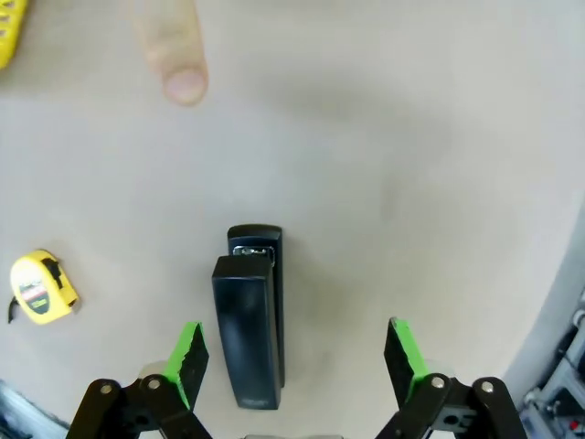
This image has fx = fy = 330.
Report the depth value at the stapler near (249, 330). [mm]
Roughly 162 mm from the viewpoint.
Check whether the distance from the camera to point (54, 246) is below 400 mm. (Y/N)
Y
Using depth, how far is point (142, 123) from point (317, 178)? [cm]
Just about 11.4 cm.
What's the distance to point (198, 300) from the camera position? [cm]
About 21.5 cm from the camera.
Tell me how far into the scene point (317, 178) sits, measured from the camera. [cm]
Roughly 19.0 cm from the viewpoint.
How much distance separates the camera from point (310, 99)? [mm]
That's 178 mm.
